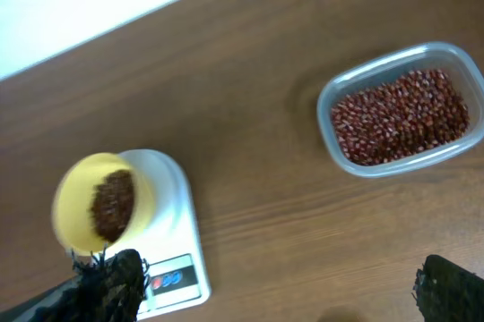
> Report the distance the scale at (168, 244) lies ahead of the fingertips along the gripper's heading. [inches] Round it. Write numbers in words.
nine inches
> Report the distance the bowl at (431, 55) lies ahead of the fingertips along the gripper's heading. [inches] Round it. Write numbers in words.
ten inches
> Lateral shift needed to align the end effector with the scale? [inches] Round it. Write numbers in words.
left: six inches
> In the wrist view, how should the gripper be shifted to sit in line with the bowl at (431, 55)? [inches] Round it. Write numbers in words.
right: six inches; up: two inches
